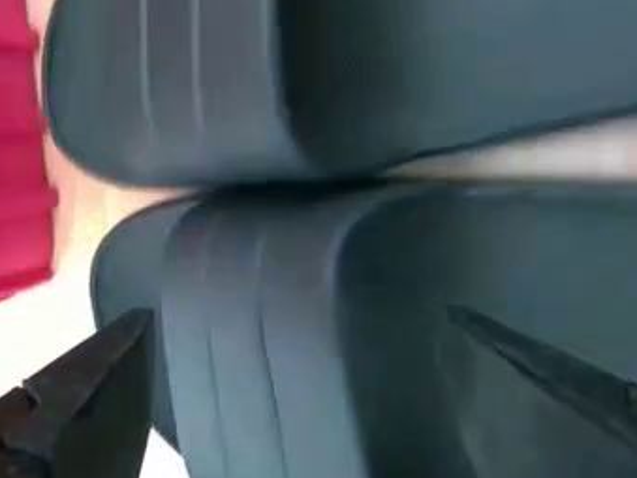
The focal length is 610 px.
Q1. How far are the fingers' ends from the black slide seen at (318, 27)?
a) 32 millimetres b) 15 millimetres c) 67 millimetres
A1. c

